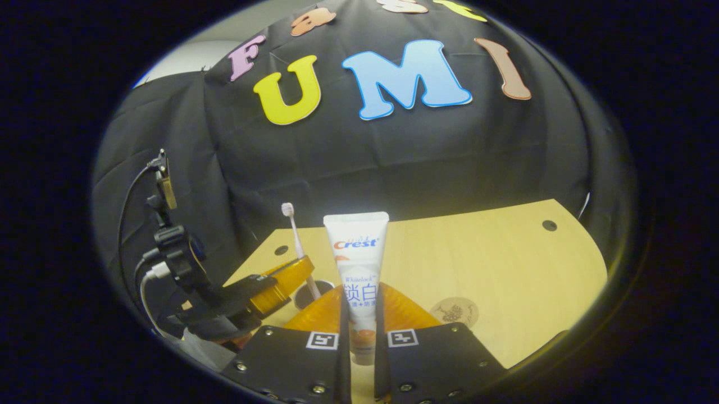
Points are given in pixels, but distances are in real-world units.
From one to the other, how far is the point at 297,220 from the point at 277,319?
1.779ft

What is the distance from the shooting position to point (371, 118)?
51.3 centimetres

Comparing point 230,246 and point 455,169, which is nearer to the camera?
point 455,169

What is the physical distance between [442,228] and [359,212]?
0.318m

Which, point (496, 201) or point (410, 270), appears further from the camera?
point (496, 201)

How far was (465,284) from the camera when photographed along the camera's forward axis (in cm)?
27.3

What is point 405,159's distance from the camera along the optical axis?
534mm

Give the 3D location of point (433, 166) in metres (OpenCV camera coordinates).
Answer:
(0.225, -0.141, 0.509)

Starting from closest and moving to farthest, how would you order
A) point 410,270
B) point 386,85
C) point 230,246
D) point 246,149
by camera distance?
point 410,270
point 386,85
point 246,149
point 230,246

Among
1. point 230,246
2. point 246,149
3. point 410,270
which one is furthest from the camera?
point 230,246

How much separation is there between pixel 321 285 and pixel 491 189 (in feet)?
1.861

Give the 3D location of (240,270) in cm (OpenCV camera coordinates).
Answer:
(-40.5, 24.1, 47.6)

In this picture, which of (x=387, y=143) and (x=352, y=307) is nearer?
(x=352, y=307)

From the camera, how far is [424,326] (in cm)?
7.2

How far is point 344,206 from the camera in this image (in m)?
0.686

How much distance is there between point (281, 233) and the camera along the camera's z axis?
26.16 inches

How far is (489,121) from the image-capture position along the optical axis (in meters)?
0.368

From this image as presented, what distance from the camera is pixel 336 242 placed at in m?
0.104

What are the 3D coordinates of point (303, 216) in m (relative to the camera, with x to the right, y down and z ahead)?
(-0.247, 0.049, 0.761)

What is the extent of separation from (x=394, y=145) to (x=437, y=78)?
0.288 metres

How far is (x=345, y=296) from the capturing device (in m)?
0.117

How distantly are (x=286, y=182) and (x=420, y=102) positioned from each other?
0.602 m
